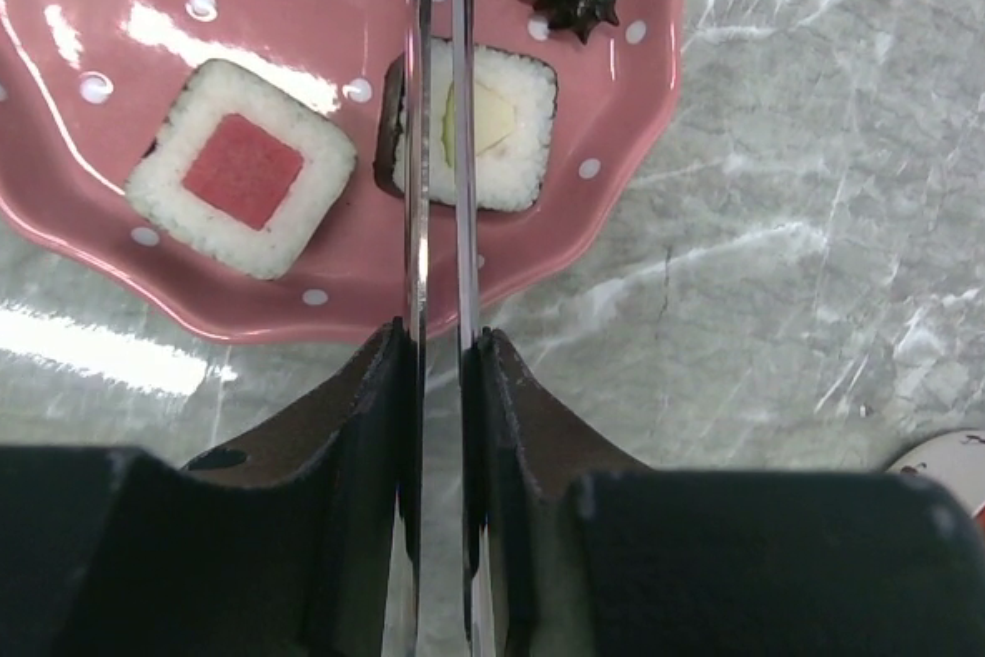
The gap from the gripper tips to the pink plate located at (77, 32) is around 4.7 inches.
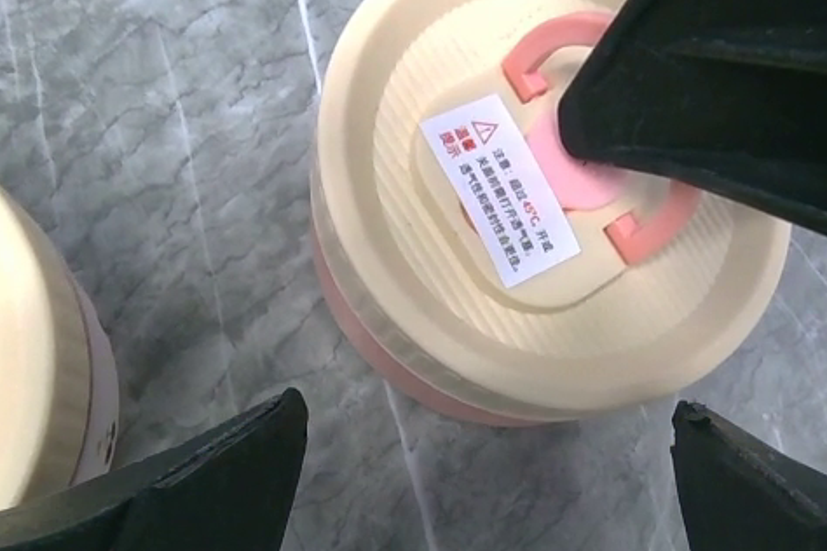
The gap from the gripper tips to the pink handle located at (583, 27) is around 3.6 inches.
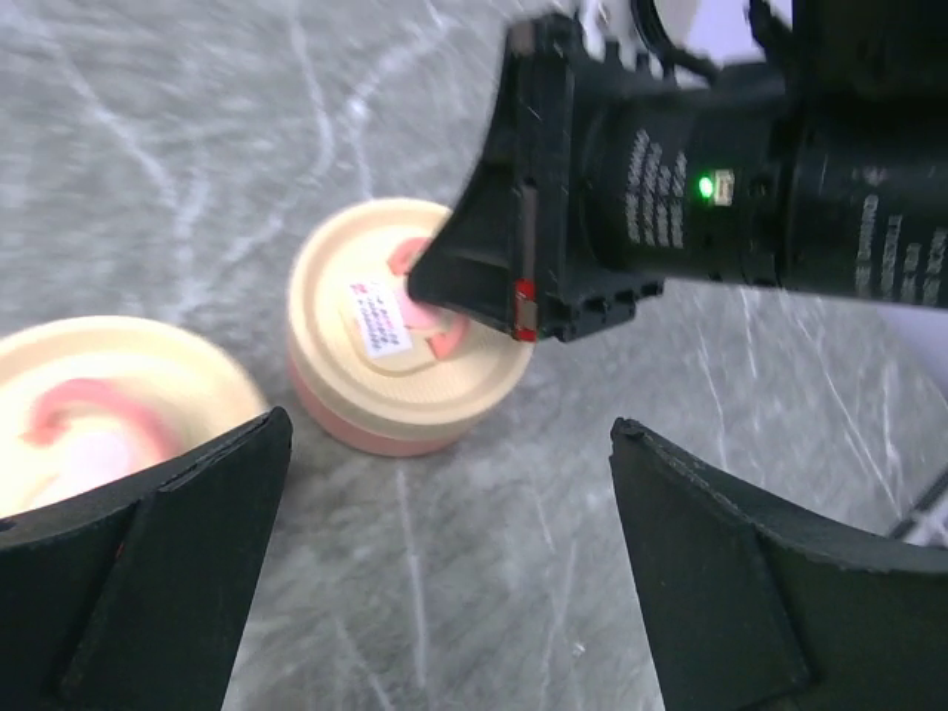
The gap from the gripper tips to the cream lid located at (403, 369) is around 4.2 inches.
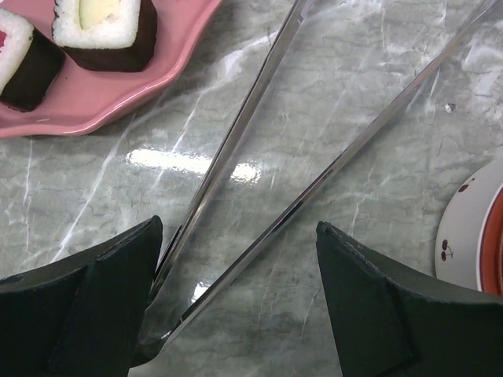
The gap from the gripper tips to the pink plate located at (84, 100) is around 4.2 inches.
